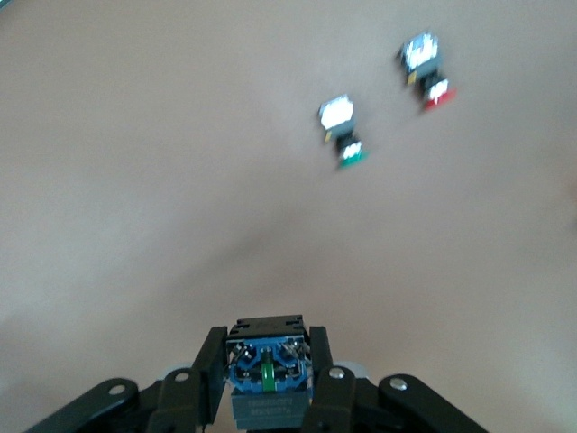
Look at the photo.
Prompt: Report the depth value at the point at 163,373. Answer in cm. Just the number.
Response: 53.1

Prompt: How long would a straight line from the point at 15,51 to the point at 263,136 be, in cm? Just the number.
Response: 32.6

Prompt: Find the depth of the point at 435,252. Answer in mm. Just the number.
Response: 467

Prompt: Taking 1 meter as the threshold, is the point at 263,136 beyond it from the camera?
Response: no

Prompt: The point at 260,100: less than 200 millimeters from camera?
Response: no

